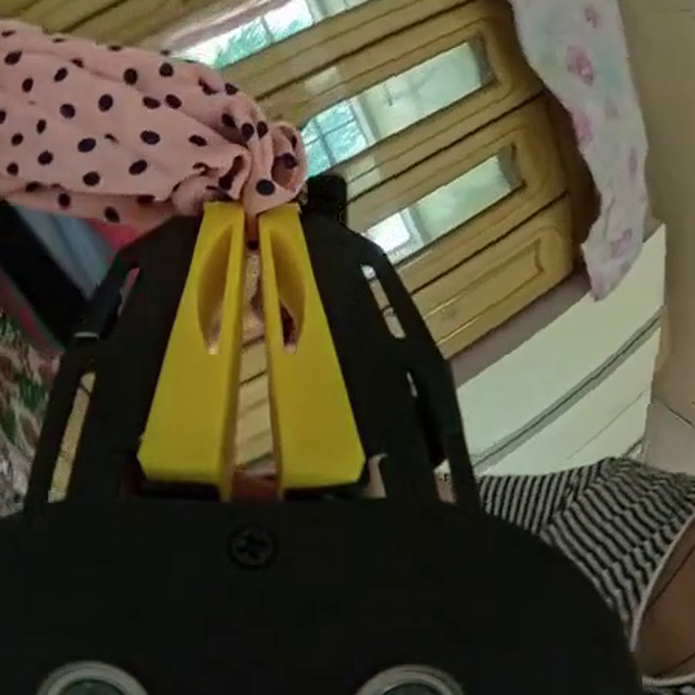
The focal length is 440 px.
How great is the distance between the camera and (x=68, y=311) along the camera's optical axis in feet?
2.573

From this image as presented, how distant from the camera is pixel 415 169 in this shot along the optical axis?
1.687m

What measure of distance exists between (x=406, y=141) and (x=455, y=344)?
1.052 meters

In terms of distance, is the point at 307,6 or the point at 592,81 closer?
the point at 307,6

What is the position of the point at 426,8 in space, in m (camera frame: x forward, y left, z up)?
(1.338, -0.377, 1.257)

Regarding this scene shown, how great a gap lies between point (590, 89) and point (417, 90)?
87.0cm

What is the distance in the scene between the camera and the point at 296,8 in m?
1.189

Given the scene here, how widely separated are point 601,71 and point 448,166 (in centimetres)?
93.6

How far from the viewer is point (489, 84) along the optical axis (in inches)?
63.26

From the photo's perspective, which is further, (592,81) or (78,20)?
(592,81)

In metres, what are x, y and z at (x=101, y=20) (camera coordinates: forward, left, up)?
(0.969, 0.779, 1.034)

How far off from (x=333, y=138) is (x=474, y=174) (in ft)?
2.295

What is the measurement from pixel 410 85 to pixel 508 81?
50.4cm

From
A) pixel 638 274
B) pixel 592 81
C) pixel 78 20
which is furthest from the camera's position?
pixel 638 274

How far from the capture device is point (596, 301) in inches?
95.36

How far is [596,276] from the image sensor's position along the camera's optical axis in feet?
7.451

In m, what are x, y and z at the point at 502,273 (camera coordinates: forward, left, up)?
(2.123, -0.779, 0.334)

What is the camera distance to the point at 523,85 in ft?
5.449

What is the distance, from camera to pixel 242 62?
1.229 meters

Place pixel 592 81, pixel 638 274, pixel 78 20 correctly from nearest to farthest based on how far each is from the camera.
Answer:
1. pixel 78 20
2. pixel 592 81
3. pixel 638 274

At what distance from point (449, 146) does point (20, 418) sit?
5.773ft

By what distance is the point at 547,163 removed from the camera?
1913 millimetres
